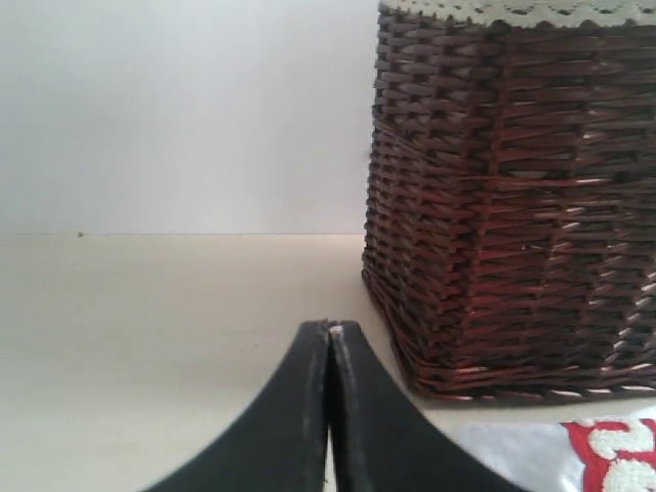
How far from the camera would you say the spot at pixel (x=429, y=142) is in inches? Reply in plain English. It's 14.4 inches away.
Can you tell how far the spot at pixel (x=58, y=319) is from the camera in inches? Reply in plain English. Depth: 19.9 inches.
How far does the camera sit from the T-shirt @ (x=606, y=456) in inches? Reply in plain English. Close to 13.0 inches.
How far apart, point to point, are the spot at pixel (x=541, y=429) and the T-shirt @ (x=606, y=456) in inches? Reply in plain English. Straight line: 1.6 inches.
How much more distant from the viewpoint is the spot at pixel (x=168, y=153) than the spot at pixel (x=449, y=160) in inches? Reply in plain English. Just about 11.3 inches.
